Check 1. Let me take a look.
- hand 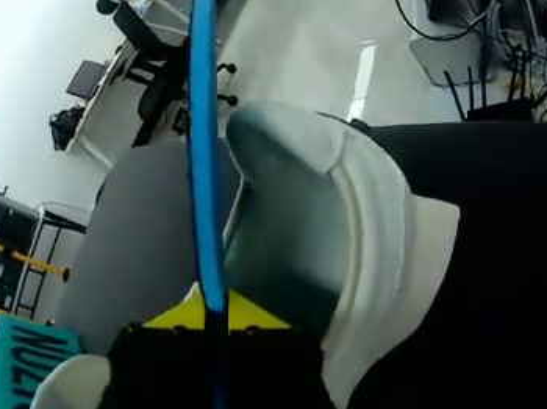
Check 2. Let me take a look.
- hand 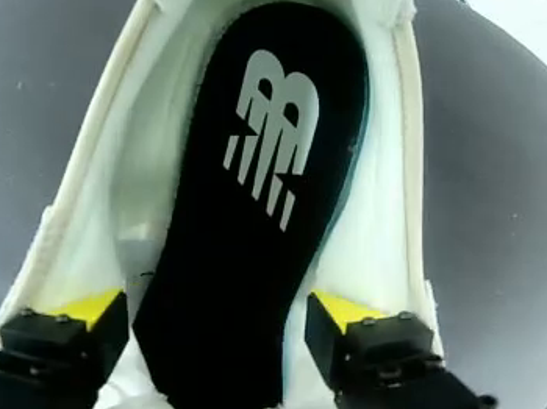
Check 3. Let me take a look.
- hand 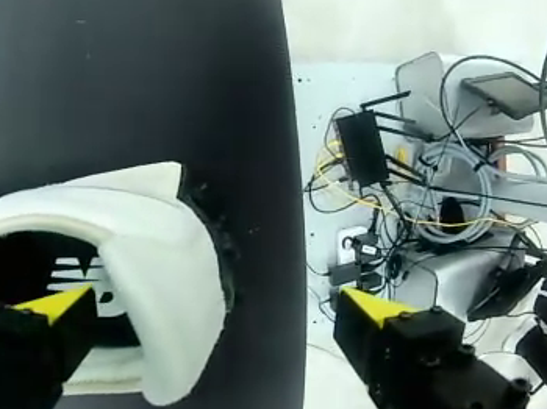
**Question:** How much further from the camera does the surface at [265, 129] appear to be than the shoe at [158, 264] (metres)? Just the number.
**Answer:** 0.10

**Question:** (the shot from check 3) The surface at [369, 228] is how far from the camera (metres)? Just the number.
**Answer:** 0.93

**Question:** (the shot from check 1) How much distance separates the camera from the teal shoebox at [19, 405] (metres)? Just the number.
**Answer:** 0.24

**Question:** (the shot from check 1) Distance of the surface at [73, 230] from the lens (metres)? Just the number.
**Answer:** 2.58

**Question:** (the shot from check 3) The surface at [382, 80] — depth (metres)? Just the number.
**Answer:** 0.91

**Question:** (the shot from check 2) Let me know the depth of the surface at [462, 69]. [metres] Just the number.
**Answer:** 0.16

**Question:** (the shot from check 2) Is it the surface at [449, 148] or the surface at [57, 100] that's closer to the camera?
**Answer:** surface at [57, 100]

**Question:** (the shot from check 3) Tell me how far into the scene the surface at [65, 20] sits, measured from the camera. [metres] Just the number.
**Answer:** 0.15

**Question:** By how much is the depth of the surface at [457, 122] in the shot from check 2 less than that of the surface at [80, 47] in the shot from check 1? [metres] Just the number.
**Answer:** 2.32

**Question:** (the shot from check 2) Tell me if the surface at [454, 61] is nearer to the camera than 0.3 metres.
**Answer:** yes

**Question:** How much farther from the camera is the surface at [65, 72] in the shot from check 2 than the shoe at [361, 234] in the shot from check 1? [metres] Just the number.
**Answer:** 0.02

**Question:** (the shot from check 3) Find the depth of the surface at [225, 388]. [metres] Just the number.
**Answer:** 0.21

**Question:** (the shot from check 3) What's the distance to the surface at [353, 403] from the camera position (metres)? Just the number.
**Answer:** 1.19

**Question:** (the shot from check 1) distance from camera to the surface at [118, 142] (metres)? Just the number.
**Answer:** 2.85

